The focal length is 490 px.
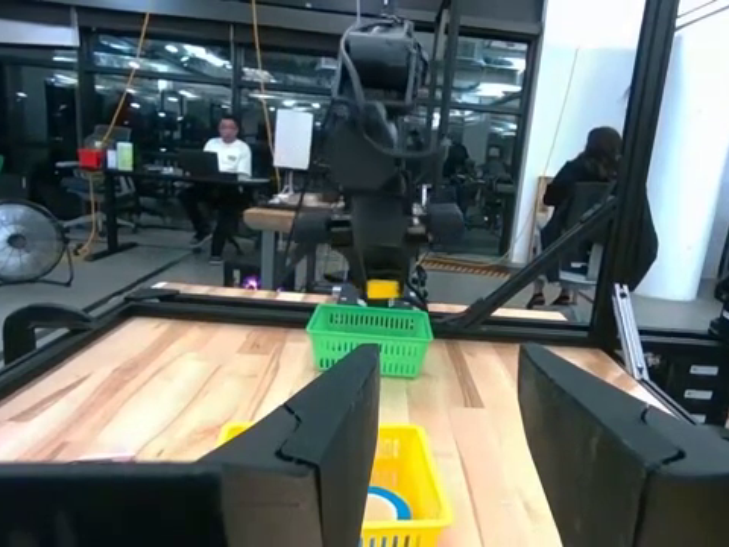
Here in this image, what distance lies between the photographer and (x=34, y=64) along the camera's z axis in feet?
15.62

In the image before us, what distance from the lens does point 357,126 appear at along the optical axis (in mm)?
443

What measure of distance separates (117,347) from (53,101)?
5.09 m

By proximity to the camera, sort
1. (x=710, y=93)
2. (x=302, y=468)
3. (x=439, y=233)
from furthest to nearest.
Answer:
(x=710, y=93), (x=439, y=233), (x=302, y=468)

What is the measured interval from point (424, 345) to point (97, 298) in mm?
3279

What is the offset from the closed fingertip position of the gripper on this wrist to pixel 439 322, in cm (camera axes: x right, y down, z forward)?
(9.8, 5.7, 65.2)

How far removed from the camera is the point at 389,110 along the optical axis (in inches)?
18.67

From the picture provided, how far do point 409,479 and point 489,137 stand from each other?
4501mm

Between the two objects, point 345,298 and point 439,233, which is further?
point 345,298

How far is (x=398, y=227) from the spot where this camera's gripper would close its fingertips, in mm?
411

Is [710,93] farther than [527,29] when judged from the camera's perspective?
No

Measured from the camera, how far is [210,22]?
460.8 cm

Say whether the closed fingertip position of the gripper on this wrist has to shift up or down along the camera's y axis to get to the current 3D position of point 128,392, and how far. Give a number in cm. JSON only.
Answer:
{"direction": "down", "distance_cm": 10.5}

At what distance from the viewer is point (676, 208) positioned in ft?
11.70

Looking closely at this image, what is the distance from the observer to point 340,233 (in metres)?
0.55

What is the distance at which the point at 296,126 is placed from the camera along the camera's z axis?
2185 mm

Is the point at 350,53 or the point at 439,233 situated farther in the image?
the point at 439,233

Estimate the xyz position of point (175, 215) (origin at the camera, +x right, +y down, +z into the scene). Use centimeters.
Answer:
(-173.9, -54.2, 472.4)

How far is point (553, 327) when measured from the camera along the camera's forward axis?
78.1 cm

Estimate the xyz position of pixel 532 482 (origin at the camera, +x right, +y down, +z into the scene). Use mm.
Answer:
(150, 187, 425)

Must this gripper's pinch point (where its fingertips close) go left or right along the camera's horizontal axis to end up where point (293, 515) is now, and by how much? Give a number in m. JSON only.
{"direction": "left", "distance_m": 0.027}

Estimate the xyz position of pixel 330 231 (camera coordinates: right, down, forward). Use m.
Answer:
(-0.036, -0.046, 0.549)

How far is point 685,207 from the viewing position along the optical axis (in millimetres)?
3540

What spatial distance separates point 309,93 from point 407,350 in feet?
15.09

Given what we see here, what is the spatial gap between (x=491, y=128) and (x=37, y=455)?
4.57m

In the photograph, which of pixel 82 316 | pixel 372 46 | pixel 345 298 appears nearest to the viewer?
pixel 372 46

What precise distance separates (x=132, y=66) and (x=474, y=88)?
3140mm
